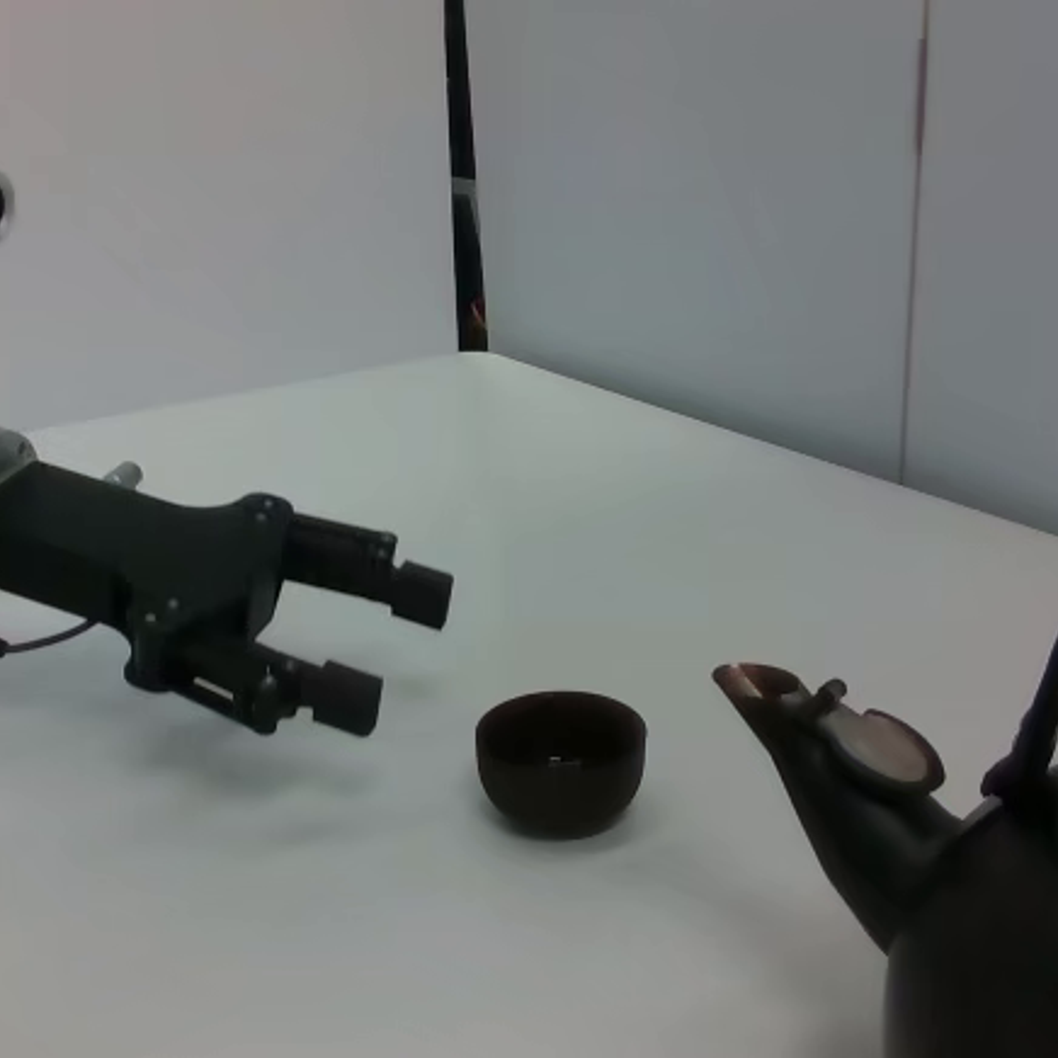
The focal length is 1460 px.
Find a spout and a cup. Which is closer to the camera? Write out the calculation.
Spout: at (811, 731), depth ≈ 31.2 cm
Cup: at (566, 760), depth ≈ 45.9 cm
Comparison: 31.2 < 45.9
Answer: spout
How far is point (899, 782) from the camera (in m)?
0.297
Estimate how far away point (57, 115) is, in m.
0.847
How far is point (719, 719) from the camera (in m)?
0.506
